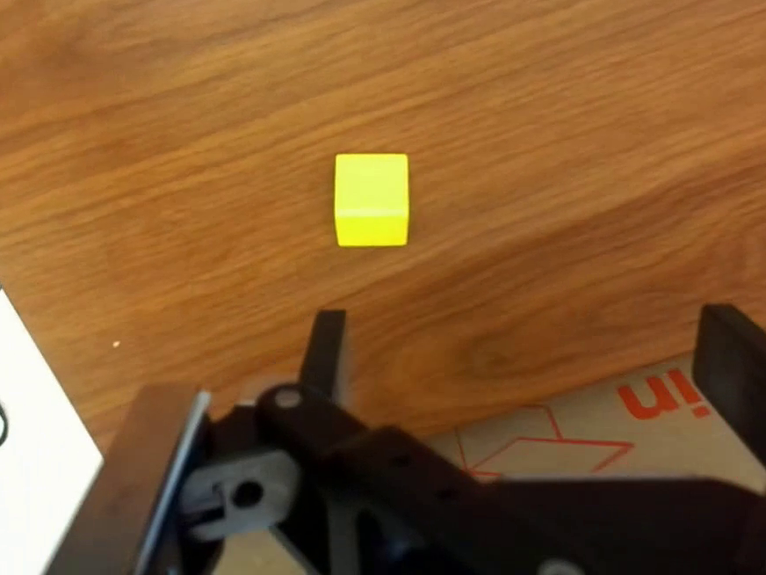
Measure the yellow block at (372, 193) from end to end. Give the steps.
Real size ≈ 3.7 cm
Endpoints: (372, 154), (372, 245)
Size in pixels = 245 - 154 = 91 px
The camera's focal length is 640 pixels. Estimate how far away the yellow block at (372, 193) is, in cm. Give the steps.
Distance from the camera = focal length · real size / size in pixels = 640 · 3.7 / 91 = 26.0 cm
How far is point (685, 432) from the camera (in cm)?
25.8
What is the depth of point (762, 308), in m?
0.295
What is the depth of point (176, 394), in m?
0.110
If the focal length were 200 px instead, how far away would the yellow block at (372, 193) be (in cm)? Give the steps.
Distance from the camera = focal length · real size / size in pixels = 200 · 3.7 / 91 = 8.1 cm
